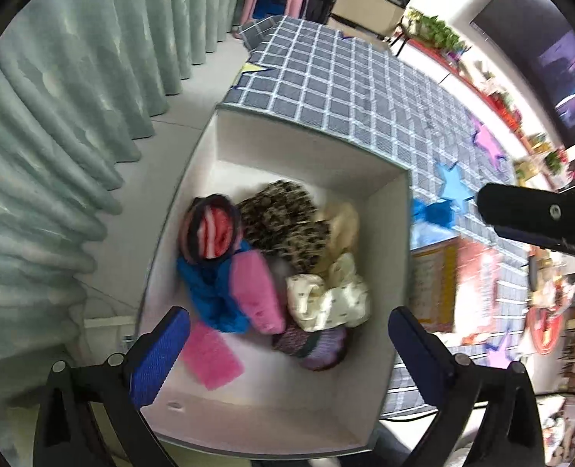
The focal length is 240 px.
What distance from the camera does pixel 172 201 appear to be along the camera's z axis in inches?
6.13

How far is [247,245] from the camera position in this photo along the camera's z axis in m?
0.236

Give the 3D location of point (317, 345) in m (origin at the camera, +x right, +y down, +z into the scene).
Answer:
(0.027, 0.101, 0.197)

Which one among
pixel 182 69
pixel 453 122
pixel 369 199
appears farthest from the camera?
pixel 182 69

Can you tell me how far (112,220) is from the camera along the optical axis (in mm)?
706

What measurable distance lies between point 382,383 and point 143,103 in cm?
100.1

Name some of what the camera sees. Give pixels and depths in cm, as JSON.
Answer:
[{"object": "white box", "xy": [306, 159], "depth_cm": 24.1}, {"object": "pink sponge", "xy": [256, 294], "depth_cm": 16.9}, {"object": "dotted cream cloth", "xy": [330, 294], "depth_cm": 19.0}, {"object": "leopard-print cloth", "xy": [283, 221], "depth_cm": 22.1}]

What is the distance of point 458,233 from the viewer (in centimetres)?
34.0

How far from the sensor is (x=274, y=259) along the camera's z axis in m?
0.227

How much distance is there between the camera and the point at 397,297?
0.604 feet

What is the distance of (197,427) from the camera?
136mm

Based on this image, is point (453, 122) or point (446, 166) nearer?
point (446, 166)

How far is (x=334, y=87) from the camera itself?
0.347 m

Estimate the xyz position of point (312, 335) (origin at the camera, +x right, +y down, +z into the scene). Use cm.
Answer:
(2.2, 9.0, 19.5)

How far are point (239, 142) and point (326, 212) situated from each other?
4.72 inches

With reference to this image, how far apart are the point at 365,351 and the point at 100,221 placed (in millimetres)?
908

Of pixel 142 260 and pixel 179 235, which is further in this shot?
pixel 142 260

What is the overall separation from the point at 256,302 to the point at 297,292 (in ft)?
0.122
